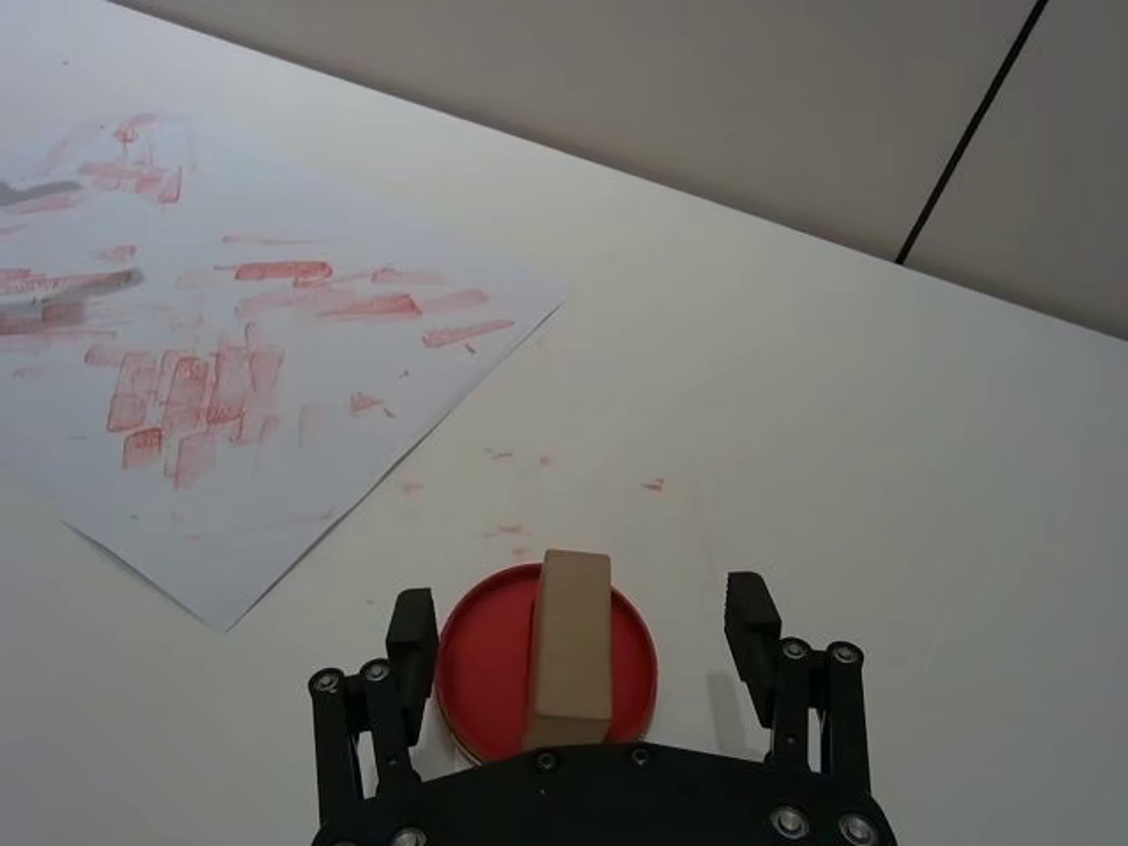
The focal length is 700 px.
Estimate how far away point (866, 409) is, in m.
0.304
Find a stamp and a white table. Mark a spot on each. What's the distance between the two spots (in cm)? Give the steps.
Stamp: pixel (573, 651), depth ≈ 16.4 cm
White table: pixel (829, 406), depth ≈ 30.3 cm
Offset in the image plane ≈ 12.9 cm
Depth offset = 30.3 − 16.4 = 13.9 cm
Total distance = √(offset in the image plane² + depth offset²) = √(12.9² + 13.9²) = 19.0 cm
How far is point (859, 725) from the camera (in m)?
0.139
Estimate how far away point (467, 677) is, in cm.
19.0
